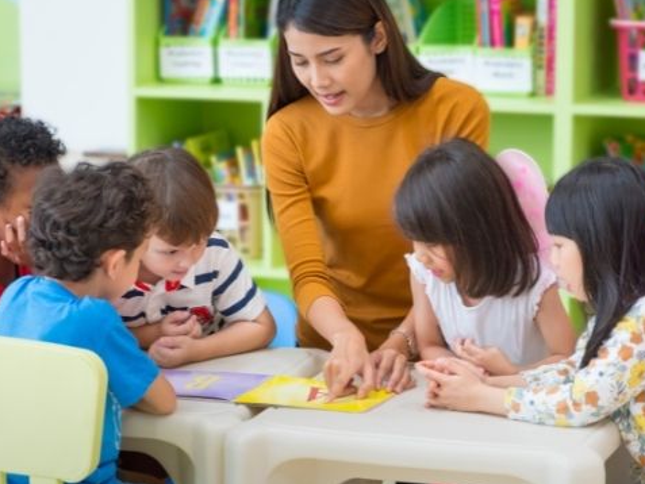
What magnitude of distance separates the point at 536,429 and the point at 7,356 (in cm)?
68

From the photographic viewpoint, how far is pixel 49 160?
3786 mm

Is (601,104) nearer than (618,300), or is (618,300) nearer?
(618,300)

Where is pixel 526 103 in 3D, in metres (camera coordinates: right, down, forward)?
(0.46, -0.32, 5.55)

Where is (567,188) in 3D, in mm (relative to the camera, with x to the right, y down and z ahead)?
(327, -71, 3265)

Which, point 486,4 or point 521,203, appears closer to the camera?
point 521,203

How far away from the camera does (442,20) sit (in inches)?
230

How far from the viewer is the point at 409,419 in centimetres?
317

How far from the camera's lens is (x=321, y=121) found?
399cm

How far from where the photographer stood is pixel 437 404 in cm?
327

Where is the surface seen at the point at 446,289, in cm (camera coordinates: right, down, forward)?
(19, 7, 364)

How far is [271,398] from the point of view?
3.33m

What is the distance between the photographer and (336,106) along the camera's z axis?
3794 mm

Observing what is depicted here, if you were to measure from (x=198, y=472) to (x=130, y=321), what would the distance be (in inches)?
24.3

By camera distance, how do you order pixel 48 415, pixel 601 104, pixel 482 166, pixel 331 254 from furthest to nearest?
pixel 601 104 > pixel 331 254 > pixel 482 166 > pixel 48 415

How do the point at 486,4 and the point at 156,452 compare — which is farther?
the point at 486,4

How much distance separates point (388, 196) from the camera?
3.95 metres

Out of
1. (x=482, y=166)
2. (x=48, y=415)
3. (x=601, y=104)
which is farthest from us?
(x=601, y=104)

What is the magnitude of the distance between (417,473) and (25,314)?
1.81 feet

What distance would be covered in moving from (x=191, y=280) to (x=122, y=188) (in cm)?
60

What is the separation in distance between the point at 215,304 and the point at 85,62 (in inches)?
97.5

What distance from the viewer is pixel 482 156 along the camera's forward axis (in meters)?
3.51

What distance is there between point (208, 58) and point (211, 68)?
0.08 feet
